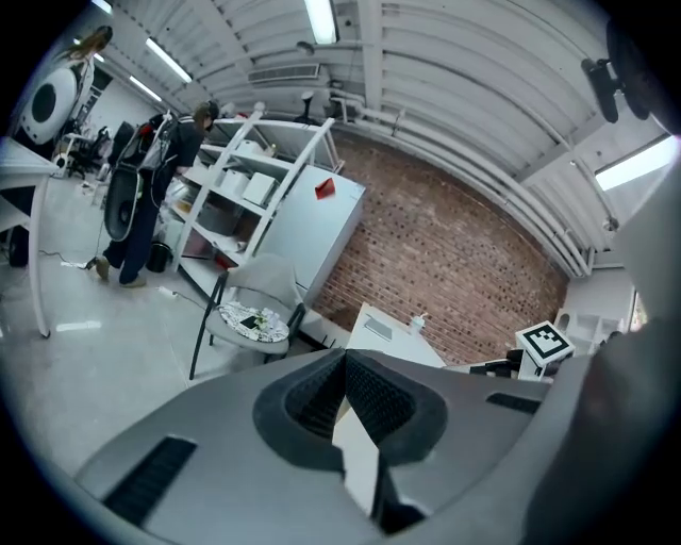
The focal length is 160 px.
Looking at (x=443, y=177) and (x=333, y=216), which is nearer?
(x=333, y=216)

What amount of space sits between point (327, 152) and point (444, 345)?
2430mm

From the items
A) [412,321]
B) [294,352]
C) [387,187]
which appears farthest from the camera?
[387,187]

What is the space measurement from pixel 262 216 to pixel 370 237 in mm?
1092

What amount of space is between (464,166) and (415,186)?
607 mm

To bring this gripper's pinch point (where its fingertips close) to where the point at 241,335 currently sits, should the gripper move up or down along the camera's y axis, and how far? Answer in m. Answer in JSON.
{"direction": "down", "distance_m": 0.259}

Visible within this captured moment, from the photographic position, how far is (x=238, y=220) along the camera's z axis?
1.893 metres

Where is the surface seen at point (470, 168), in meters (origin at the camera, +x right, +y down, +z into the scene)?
(1.399, -1.101, 1.307)

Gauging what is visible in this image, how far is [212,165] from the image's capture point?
133.7 centimetres

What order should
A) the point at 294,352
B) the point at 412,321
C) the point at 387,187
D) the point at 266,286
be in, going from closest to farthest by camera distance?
the point at 266,286 → the point at 412,321 → the point at 294,352 → the point at 387,187

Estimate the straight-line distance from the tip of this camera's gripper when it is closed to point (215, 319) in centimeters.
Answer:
84.1

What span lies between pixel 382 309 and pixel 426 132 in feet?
6.310

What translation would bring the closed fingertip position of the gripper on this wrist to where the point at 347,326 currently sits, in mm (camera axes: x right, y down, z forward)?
(43, 572, 1592)

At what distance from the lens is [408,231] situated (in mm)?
1659

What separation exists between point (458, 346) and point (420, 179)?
2018 mm

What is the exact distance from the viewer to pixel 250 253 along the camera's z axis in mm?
1160

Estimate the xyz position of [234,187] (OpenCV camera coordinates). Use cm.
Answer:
(-102.7, -77.5, 126.4)

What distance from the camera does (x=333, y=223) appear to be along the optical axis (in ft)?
3.688

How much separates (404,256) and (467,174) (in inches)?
48.26

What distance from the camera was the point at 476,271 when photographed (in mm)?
1541

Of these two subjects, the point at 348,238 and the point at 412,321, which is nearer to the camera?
the point at 412,321

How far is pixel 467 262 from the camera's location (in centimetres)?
155.9

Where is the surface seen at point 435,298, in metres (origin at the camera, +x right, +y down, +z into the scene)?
(1.013, 0.320, 1.597)

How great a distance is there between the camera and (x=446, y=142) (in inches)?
47.13

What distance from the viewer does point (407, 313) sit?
1.631 metres

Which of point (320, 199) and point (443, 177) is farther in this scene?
point (443, 177)

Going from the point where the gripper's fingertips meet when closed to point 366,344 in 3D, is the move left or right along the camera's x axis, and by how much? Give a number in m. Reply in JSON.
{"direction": "right", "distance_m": 0.084}
